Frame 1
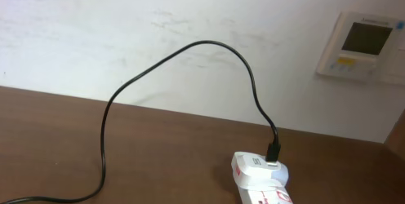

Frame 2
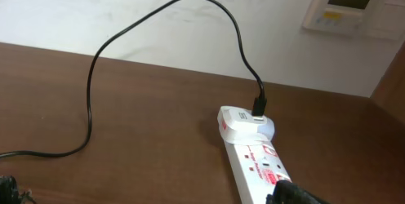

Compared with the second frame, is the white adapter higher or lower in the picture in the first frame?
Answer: lower
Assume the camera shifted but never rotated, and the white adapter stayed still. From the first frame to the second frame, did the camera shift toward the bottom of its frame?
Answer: yes
